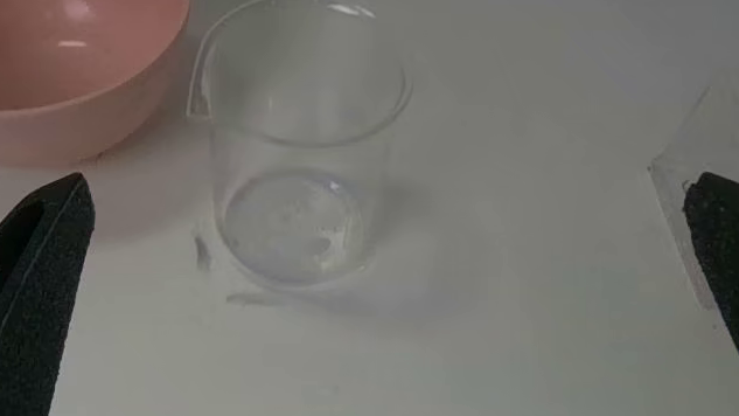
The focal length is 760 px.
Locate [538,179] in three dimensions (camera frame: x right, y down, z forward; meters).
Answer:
(0.089, -0.015, 0.405)

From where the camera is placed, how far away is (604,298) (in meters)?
0.366

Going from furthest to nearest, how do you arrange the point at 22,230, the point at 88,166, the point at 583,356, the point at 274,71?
the point at 88,166 → the point at 583,356 → the point at 274,71 → the point at 22,230

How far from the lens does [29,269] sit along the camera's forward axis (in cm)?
9.3

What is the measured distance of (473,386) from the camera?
332mm

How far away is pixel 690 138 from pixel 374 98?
7.11 inches

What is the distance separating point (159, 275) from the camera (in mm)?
346

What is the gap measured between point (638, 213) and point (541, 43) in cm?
12.9

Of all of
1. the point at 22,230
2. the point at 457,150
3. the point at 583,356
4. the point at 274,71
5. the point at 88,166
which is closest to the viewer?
the point at 22,230

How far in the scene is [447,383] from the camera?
33.1 cm

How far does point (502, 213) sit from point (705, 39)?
0.679 ft

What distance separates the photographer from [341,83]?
1.042 ft

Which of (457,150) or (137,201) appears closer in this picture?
(137,201)

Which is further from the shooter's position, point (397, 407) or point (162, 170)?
point (162, 170)

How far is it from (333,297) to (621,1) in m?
0.294

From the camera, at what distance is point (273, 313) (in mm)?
341

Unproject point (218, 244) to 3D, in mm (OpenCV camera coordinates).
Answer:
(-72, 18, 358)

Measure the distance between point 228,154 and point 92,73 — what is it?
0.159 meters

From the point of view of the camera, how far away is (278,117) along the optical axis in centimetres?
32.0

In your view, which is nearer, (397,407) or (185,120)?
(397,407)

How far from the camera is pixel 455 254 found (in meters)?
0.371

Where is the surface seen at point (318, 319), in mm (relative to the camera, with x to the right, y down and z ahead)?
(-24, 51, 342)

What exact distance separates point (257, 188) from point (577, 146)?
0.205 meters
